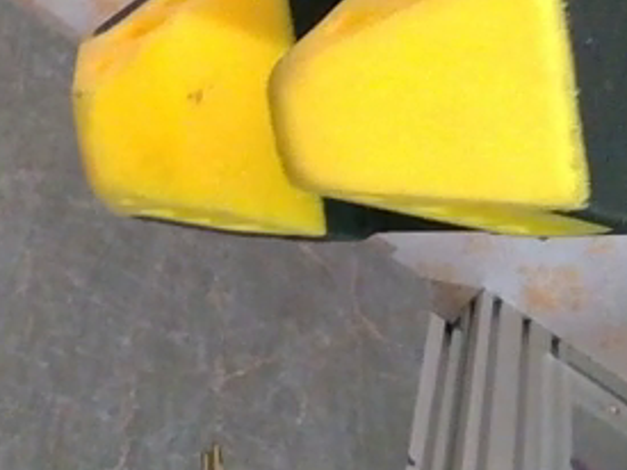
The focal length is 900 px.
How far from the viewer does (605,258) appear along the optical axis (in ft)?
2.388

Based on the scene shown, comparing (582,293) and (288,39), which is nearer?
(288,39)

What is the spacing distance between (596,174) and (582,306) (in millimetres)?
669

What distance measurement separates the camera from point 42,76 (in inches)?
24.57

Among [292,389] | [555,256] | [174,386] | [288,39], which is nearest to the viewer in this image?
[288,39]

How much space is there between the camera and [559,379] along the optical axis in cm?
73.8

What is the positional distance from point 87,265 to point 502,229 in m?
0.429

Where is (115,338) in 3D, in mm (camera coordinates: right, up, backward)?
(-115, -60, -510)

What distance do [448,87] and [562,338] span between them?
70.4cm

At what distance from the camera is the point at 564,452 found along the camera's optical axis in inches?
26.79

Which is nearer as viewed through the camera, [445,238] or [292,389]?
[292,389]

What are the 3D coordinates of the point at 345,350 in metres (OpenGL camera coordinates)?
(0.020, -0.078, -0.619)

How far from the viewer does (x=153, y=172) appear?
137 millimetres

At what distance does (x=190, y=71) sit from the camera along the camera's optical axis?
0.474 feet

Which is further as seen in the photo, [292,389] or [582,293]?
[582,293]

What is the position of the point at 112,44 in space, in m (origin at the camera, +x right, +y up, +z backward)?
(-0.034, 0.032, -0.146)

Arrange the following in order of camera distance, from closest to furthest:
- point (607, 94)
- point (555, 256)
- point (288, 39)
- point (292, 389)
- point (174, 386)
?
1. point (607, 94)
2. point (288, 39)
3. point (174, 386)
4. point (292, 389)
5. point (555, 256)

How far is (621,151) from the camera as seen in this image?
0.122m

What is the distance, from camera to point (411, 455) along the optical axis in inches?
23.66

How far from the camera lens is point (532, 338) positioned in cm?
75.7

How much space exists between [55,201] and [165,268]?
0.081 m

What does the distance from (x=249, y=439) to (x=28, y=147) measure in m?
0.236
